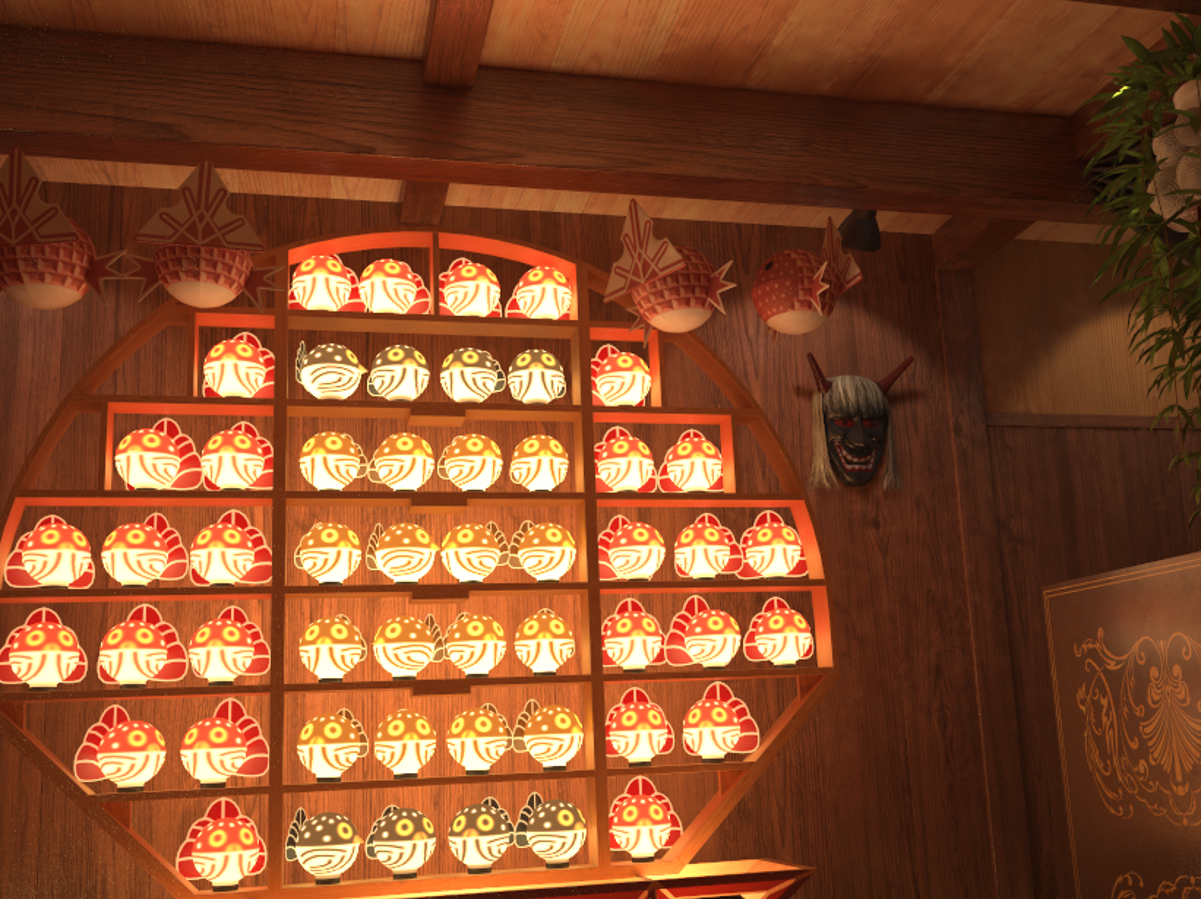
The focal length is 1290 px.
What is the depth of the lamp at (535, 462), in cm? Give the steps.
Edge pixels: (510, 464), (568, 464)
True span ≈ 14.4 cm
Span in the image = 568 − 510 = 58 px
Depth = focal length × true span / span in the image = 1290 × 14.4 / 58 = 320.3 cm
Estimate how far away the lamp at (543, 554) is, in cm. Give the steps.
Edge pixels: (509, 550), (577, 550)
True span ≈ 16.5 cm
Span in the image = 577 − 509 = 68 px
Depth = focal length × true span / span in the image = 1290 × 16.5 / 68 = 313.0 cm
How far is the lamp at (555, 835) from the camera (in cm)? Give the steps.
Edge pixels: (521, 808), (580, 847)
True span ≈ 16.5 cm
Span in the image = √((580 − 521)² + (847 − 808)²) = 71 px
Depth = focal length × true span / span in the image = 1290 × 16.5 / 71 = 299.8 cm
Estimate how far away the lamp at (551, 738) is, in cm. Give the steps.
Edge pixels: (519, 714), (579, 750)
True span ≈ 16.5 cm
Span in the image = √((579 − 519)² + (750 − 714)²) = 70 px
Depth = focal length × true span / span in the image = 1290 × 16.5 / 70 = 304.1 cm
